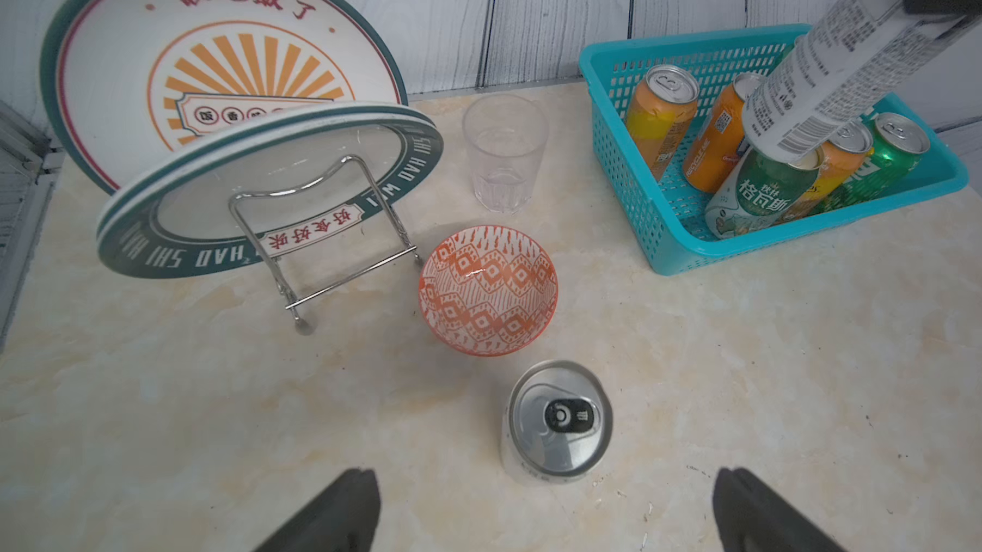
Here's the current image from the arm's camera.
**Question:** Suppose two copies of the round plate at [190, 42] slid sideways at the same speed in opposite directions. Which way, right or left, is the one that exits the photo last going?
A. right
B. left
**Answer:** A

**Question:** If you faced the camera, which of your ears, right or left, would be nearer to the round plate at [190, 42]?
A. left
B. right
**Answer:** B

